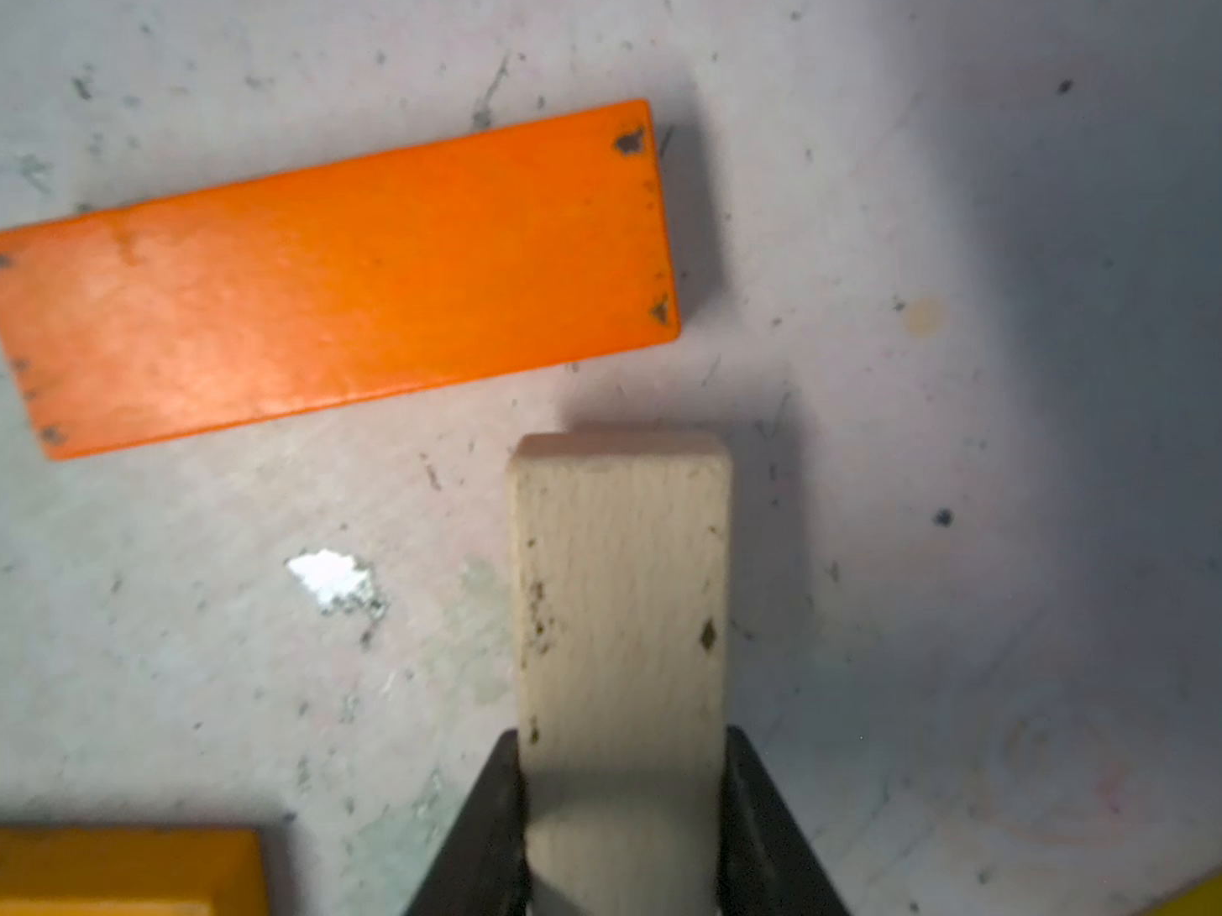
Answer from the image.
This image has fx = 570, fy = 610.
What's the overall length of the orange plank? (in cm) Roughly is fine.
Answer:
The object referred to as the orange plank is roughly 9 cm long.
